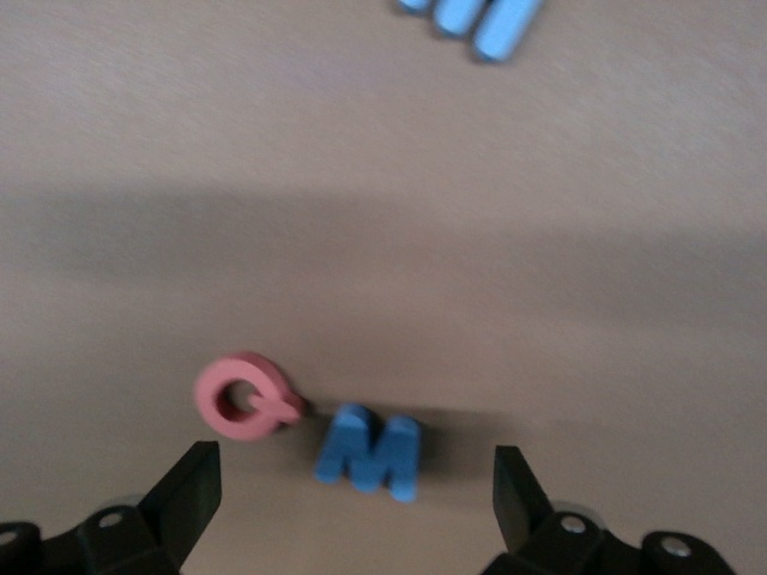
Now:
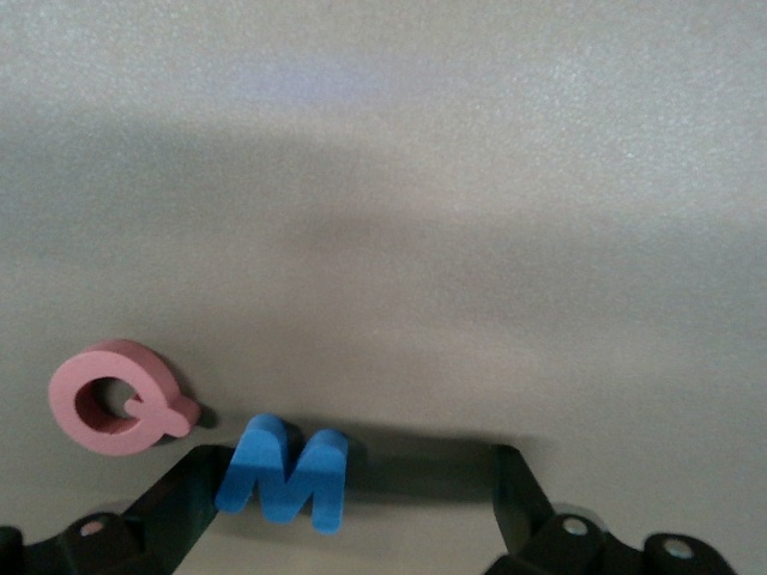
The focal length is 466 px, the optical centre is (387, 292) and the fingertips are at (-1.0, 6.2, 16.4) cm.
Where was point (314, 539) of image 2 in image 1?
[395, 506]
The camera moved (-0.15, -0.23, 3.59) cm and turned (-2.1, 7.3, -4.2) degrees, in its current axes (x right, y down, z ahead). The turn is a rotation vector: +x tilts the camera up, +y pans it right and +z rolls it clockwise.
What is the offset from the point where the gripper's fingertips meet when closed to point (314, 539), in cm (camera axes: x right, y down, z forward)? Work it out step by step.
Same point in image 1: (395, 506)
Lens distortion: small
With the camera's turn undone = (395, 506) rotated by (2.1, -7.3, 4.2) degrees = (321, 485)
Disparity in y = 485 − 539 = -54 px
Pixels from centre = 485 − 292 = 193 px
Depth = (focal length × move down − pixels from centre × move ahead) / disparity = (466 × (-0.23) − 193 × 3.59) / (-54) = (-107.18 − 692.87) / (-54) = -800.05 / (-54) = 14.8 cm
Right of the camera = (x − centre x) × depth / focal length = (314 − 387) × 14.8 / 466 = -2.3 cm
Down from the camera = (y − centre y) × depth / focal length = (539 − 292) × 14.8 / 466 = 7.8 cm
From the fingertips = (right, down, depth) − fingertips = (-2.3, 7.8, 14.8) − (-1.0, 6.2, 16.4) = (-1.3, 1.6, -1.6) cm
Between the fingers? maybe
